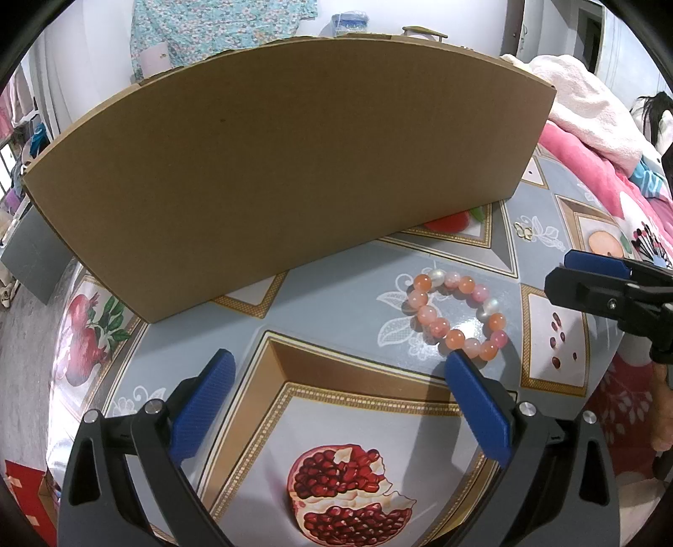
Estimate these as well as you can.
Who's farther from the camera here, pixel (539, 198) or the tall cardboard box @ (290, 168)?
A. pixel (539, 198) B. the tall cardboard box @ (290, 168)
A

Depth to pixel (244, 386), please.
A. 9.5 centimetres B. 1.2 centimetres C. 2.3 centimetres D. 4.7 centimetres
A

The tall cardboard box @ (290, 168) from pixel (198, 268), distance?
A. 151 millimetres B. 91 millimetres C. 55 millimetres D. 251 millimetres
C

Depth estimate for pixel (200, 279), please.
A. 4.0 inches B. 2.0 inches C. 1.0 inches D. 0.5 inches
A

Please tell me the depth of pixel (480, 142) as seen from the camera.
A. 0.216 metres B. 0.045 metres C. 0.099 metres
C

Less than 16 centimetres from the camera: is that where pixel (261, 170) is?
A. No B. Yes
B

